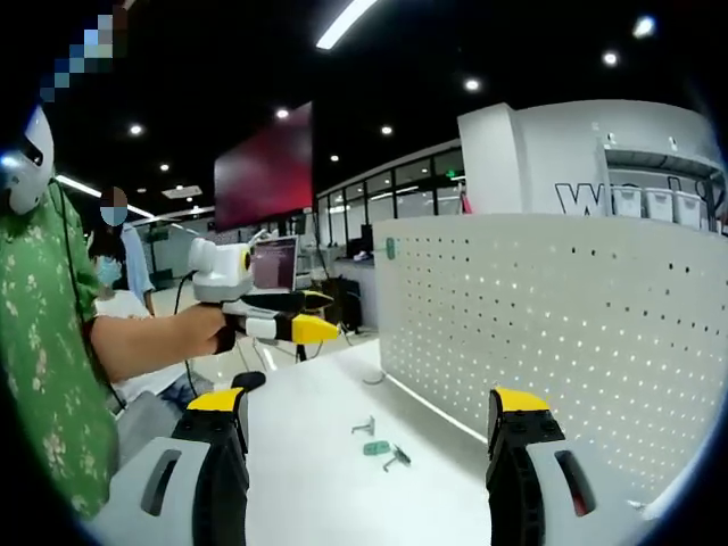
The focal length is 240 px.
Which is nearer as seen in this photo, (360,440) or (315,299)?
(315,299)

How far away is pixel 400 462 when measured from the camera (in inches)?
12.08

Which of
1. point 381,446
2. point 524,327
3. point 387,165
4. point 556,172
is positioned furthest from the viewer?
point 387,165

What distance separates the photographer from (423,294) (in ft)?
1.350

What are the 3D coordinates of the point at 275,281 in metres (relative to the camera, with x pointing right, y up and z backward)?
(-0.351, 0.000, -0.873)

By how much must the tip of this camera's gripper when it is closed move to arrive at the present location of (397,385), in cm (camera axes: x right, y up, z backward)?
(5.9, -18.9, -40.1)

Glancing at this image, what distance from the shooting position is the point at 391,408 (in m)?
0.447

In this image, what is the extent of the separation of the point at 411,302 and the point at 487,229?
20.9 centimetres

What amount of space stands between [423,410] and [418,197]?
13.804ft

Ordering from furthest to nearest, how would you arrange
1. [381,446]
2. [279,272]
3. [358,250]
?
1. [358,250]
2. [279,272]
3. [381,446]

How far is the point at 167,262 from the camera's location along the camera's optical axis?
4.689 m

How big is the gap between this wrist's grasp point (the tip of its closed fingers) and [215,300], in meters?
0.217

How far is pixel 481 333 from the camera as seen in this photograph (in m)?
0.316

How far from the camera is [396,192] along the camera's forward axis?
455.2cm

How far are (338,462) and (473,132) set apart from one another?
3073 millimetres

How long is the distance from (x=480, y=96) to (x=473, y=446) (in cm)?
337.5

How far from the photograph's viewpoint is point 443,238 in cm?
35.3

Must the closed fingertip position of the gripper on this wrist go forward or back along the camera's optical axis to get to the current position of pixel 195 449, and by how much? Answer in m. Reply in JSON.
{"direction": "back", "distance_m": 0.080}

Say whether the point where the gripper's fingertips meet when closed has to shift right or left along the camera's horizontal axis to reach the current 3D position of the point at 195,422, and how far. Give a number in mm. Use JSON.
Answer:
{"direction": "left", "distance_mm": 78}

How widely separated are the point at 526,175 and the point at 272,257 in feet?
8.489

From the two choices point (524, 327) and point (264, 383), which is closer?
point (524, 327)

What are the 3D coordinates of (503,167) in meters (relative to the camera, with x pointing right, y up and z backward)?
(1.439, 1.210, -2.053)

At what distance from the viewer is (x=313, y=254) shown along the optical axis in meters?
5.316

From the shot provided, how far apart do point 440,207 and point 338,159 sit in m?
2.482

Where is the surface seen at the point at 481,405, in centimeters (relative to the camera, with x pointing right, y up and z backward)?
(18.5, -20.2, -32.2)

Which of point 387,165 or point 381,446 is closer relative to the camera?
point 381,446

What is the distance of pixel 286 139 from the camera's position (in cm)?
61.7
